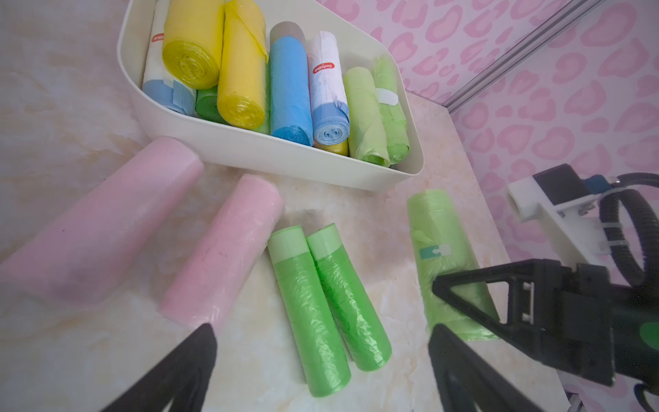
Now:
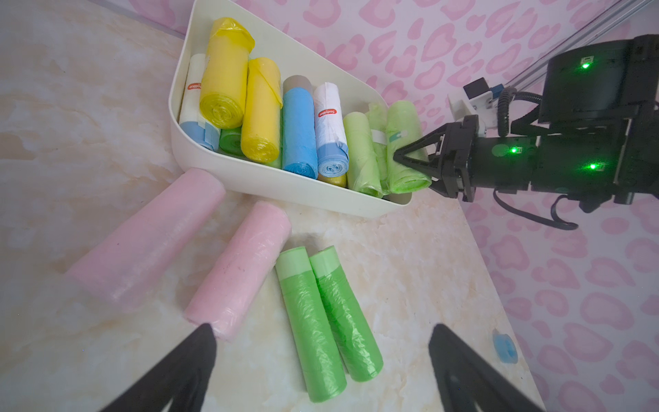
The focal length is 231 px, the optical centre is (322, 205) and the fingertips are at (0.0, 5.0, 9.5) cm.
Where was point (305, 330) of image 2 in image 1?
[303, 320]
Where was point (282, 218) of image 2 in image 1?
[273, 193]
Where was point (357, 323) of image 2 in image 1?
[361, 309]
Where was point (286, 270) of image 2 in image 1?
[280, 253]
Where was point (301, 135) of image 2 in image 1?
[291, 93]
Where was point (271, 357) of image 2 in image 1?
[266, 348]
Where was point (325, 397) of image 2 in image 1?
[327, 392]
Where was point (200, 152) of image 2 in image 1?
[166, 117]
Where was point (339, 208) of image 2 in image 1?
[341, 180]
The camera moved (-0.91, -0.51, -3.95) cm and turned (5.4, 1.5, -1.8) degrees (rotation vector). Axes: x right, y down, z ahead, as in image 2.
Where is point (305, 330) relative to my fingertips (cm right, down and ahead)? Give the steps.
Match in image 1: (303, 320)
Lens distortion: small
Without the rotation = (303, 320) rotated by (-5.4, -1.5, 1.8) degrees = (292, 348)
Shift in y = 348 - 330 = 18 px
Pixels from centre = 348 - 205 = 143 px
Depth = (focal length · move down - pixels from centre · move ahead) / shift = (231 · (-0.51) - 143 · (-3.95)) / 18 = (-117.81 - (-564.85)) / 18 = 447.04 / 18 = 24.8 cm
Right of the camera ≈ -1.7 cm
Down from the camera ≈ 12.7 cm
From the fingertips = (right, down, depth) - fingertips = (-1.7, 12.7, 24.8) - (0.0, 5.0, 9.5) = (-1.7, 7.7, 15.3) cm
Would closing now pinch that exact spot? no
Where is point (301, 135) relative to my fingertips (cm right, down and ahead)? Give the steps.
Match in image 1: (291, 93)
Lens distortion: small, but non-square pixels can throw off triangulation
Depth ≈ 28.7 cm
Right of the camera ≈ -2.6 cm
Down from the camera ≈ -8.2 cm
From the fingertips = (right, down, depth) - fingertips = (-2.6, -8.2, 28.7) - (0.0, 5.0, 9.5) = (-2.6, -13.2, 19.2) cm
Would closing now pinch that exact spot? no
